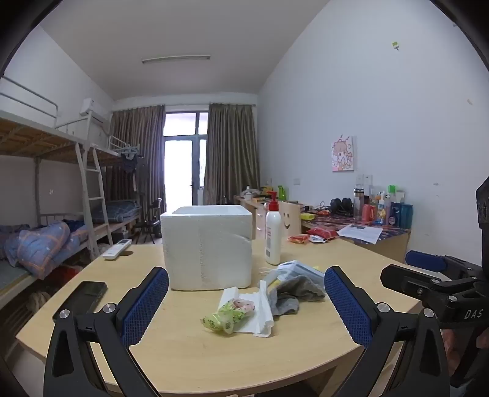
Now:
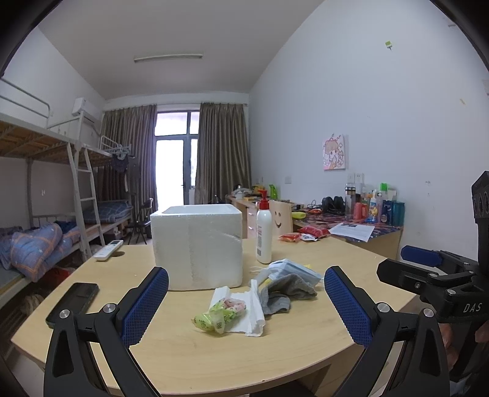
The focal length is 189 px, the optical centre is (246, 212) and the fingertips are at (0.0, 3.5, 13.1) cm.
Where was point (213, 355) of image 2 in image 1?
[222, 355]
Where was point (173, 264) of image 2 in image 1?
[182, 264]
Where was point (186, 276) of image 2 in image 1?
[196, 276]
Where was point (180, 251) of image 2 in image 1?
[190, 251]
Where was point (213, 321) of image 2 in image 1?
[222, 321]
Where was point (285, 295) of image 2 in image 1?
[293, 296]
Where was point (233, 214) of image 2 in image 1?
[242, 215]
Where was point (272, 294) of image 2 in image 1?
[280, 295]
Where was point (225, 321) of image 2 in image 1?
[234, 322]
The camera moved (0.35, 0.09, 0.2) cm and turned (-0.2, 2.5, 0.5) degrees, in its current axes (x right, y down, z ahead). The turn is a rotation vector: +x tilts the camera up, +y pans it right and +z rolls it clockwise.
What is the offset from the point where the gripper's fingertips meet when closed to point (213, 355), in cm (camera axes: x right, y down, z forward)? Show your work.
Match in image 1: (222, 355)
Lens distortion: too large to triangulate
Depth ≈ 19.2 cm
Right of the camera ≈ -4.2 cm
Down from the camera ≈ 18.7 cm
Offset = (right, down, depth) − fingertips = (-4.2, 18.7, 19.2) − (0.0, 3.5, 13.1) = (-4.2, 15.2, 6.1) cm
Between the fingers? no
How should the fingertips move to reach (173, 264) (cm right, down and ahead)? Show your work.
Match in image 1: (182, 264)
Lens distortion: small
With the camera's turn undone = (182, 264) rotated by (0.2, -2.5, -0.5) degrees = (173, 265)
Parallax in y = 265 − 264 = 1 px, too small to triangulate
Depth ≈ 33.9 cm
Right of the camera ≈ -14.1 cm
Down from the camera ≈ 10.1 cm
Offset = (right, down, depth) − fingertips = (-14.1, 10.1, 33.9) − (0.0, 3.5, 13.1) = (-14.1, 6.6, 20.8) cm
Between the fingers? no
